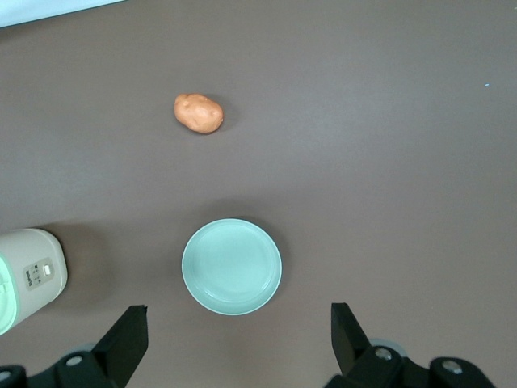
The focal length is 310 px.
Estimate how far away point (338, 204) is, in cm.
61.9
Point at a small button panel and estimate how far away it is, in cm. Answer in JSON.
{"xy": [39, 274], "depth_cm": 56.6}
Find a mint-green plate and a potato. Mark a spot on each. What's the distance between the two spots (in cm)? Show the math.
Mint-green plate: pixel (232, 265), depth: about 63.5 cm
Potato: pixel (199, 113), depth: about 55.5 cm
Gap across the image: about 29.4 cm
Depth gap = 63.5 - 55.5 = 8.0 cm
Distance = sqrt(gap across the image^2 + depth gap^2) = sqrt(29.4^2 + 8.0^2) = 30.5 cm
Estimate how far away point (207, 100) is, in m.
0.559
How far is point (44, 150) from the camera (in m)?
0.628
